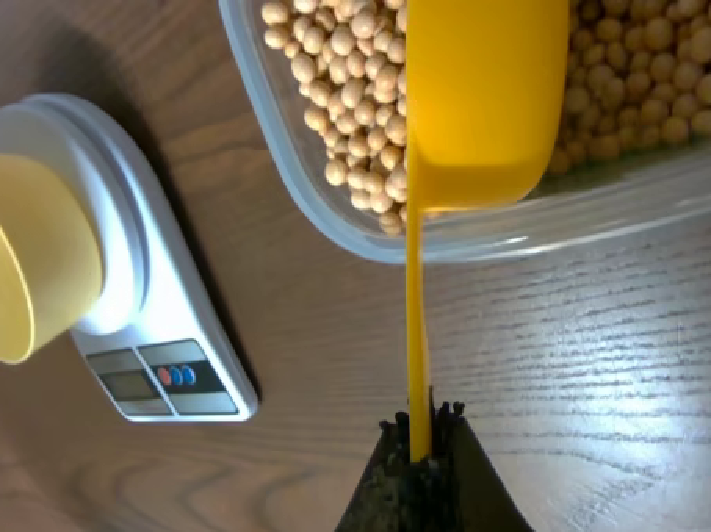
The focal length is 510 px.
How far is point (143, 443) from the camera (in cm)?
42.0
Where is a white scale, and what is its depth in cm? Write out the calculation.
Position in the image: (154, 346)
Opposite edges: (36, 95), (192, 420)
Size in pixels = √((192 − 36)² + (420 − 95)²) = 361 px
Physical size ≈ 21.4 cm
Distance = focal length × physical size / size in pixels = 510 × 21.4 / 361 = 30.2 cm
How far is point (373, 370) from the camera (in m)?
0.26
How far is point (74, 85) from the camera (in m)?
0.30
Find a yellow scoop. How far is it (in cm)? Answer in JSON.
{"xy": [484, 44], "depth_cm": 10.1}
